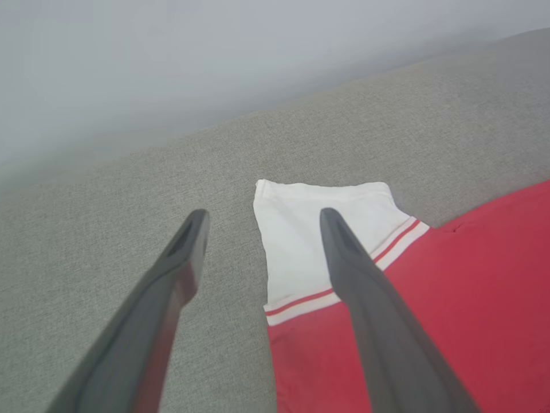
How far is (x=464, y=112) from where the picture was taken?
1.144 ft

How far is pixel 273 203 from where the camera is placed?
286mm

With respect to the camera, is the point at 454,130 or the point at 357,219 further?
the point at 454,130

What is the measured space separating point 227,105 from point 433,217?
0.366 metres

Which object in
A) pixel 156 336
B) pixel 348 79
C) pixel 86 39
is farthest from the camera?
pixel 348 79

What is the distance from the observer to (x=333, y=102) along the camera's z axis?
1.200 feet

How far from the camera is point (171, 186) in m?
0.306

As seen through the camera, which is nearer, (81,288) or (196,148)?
(81,288)

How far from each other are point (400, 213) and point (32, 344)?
354 millimetres

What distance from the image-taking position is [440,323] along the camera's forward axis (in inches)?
9.36

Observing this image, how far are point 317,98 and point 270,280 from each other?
250mm

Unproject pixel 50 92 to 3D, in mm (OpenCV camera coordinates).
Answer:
(-293, -148, 352)

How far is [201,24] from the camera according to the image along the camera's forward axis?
35.2 centimetres

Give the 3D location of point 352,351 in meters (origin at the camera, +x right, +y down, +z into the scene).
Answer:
(0.062, 0.117, 0.228)

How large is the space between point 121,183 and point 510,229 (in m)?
0.413

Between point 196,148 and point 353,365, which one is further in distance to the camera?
point 196,148

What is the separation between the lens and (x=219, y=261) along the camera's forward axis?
263 millimetres

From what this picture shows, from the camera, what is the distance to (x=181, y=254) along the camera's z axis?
83 mm

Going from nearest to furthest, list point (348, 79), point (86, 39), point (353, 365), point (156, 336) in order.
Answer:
1. point (156, 336)
2. point (353, 365)
3. point (86, 39)
4. point (348, 79)

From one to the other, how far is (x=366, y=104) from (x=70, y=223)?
14.70 inches

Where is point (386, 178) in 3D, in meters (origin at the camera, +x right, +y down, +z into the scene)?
(0.122, -0.031, 0.303)

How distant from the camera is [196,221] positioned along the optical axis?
9.7cm

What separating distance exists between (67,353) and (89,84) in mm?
324
